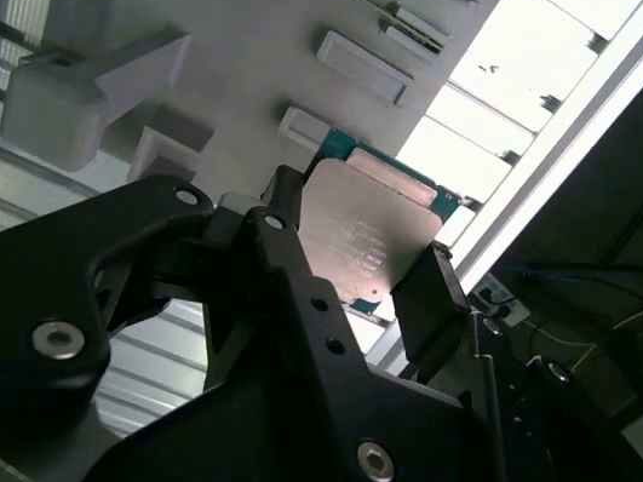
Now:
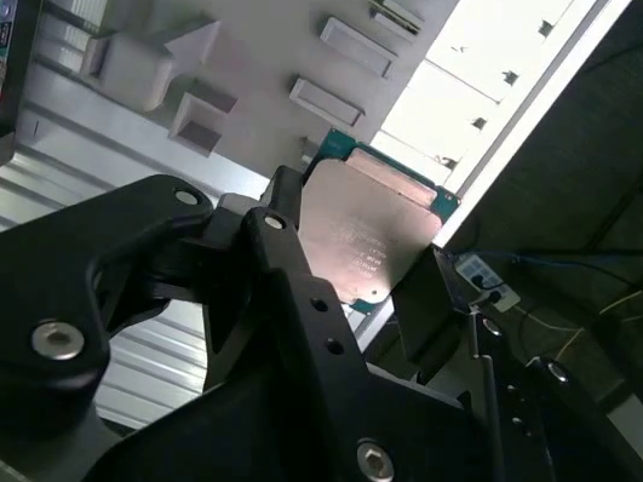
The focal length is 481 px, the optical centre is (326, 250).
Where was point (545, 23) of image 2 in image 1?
[597, 37]
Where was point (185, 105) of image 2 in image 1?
[147, 141]
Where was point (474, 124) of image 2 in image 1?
[504, 158]
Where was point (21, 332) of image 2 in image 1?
on the gripper
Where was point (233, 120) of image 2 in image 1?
[208, 155]
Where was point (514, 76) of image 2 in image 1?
[555, 102]
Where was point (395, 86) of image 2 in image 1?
[410, 115]
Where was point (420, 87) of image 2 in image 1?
[440, 116]
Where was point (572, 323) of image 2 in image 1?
[584, 339]
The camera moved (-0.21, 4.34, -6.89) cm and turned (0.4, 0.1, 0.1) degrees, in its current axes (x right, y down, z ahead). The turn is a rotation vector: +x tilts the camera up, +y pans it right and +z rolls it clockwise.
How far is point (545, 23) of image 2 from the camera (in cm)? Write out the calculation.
In image 1: (597, 37)
Lens distortion: small
Without the rotation = (597, 37) rotated by (-0.4, -0.1, -0.1) degrees = (595, 41)
Parallax in x = 595 - 545 = 50 px
Pixels from centre = 595 - 326 = 269 px
Depth = (focal length * move right - pixels from centre * move ahead) / parallax = (481 * (-0.21) - 269 * (-6.89)) / 50 = (-101.01 - (-1853.41)) / 50 = 1752.4 / 50 = 35.0 cm
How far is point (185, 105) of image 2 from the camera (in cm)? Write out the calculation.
In image 1: (147, 141)
Lens distortion: small
Without the rotation = (147, 141) rotated by (-0.4, -0.1, -0.1) degrees = (146, 145)
Parallax in y = 145 - 105 = 40 px
Pixels from centre = 145 - 250 = -105 px
Depth = (focal length * move down - pixels from centre * move ahead) / parallax = (481 * 4.34 - (-105) * (-6.89)) / 40 = (2087.54 - 723.45) / 40 = 1364.09 / 40 = 34.1 cm
